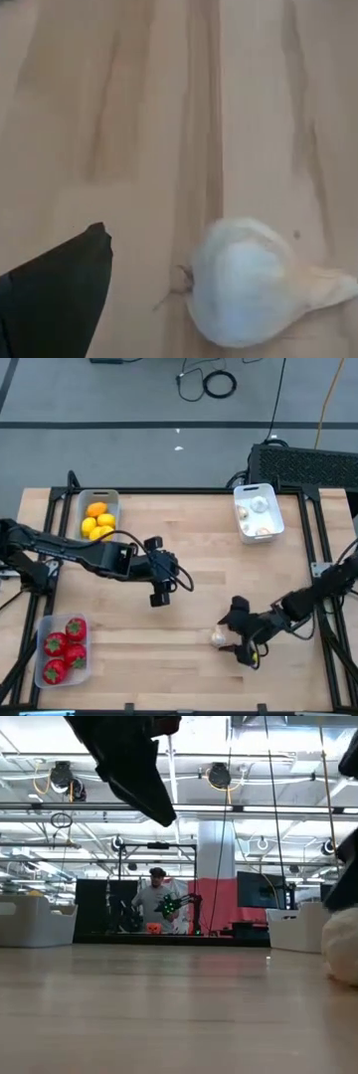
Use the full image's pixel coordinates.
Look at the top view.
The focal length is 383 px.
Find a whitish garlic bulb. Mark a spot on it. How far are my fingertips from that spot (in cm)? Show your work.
Where the fingertips would meet: at (245, 243), depth ≈ 10.9 cm
Whitish garlic bulb: at (249, 282), depth ≈ 13.2 cm
Ahead = object depth − fingertip depth = 13.2 − 10.9 = 2.3 cm
Right of the fingertips ≈ 0.3 cm
Down from the fingertips ≈ 1.7 cm
Distance = √(ahead² + right² + down²) = √(2.3² + 0.3² + 1.7²) = 2.9 cm
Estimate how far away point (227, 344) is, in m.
0.138
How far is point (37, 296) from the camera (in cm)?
6.6
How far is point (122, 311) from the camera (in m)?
0.170
